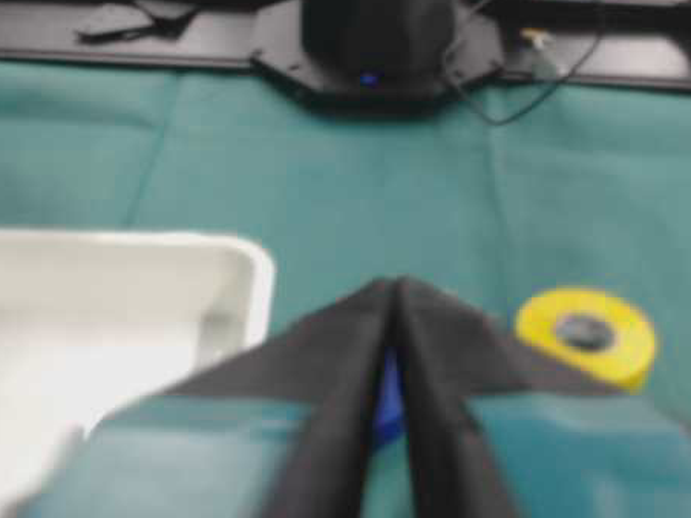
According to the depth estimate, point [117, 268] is 54 centimetres from the camera.
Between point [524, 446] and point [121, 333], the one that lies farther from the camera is point [121, 333].
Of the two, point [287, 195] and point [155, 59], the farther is point [155, 59].
